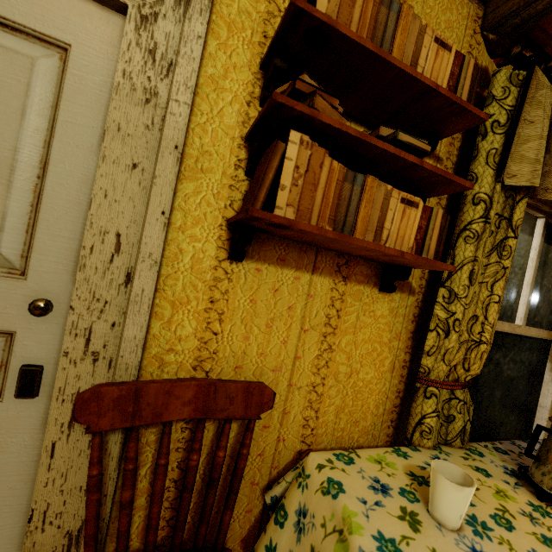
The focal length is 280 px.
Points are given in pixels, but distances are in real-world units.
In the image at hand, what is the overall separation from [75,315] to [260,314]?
23.0 inches

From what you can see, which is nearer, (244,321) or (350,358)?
(244,321)

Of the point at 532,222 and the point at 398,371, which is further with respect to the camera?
the point at 532,222

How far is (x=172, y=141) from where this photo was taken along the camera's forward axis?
835mm

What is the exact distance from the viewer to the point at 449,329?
1.17 m

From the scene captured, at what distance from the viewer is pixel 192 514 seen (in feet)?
3.32

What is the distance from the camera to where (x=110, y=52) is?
0.85 meters

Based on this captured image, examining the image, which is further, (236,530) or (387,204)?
(236,530)

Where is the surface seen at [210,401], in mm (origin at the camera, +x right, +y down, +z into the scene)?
(-203, 385, 847)

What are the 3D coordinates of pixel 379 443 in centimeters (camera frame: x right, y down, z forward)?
(49, 79, 130)

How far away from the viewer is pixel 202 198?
3.05ft

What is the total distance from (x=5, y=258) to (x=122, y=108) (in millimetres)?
560

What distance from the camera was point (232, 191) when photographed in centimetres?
96

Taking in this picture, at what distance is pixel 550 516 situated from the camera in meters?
0.92

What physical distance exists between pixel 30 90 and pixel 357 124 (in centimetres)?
109

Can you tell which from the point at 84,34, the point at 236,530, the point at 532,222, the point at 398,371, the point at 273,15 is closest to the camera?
the point at 84,34

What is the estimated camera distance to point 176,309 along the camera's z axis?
930 millimetres

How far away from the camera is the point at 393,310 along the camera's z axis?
1267mm

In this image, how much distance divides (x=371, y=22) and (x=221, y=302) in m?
0.99

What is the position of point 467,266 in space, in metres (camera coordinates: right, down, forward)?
(0.81, -0.04, 1.17)

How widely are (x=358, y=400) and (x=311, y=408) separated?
24cm

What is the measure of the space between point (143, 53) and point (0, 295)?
32.8 inches

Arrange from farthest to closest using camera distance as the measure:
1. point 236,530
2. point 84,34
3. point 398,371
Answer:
point 398,371 > point 236,530 > point 84,34
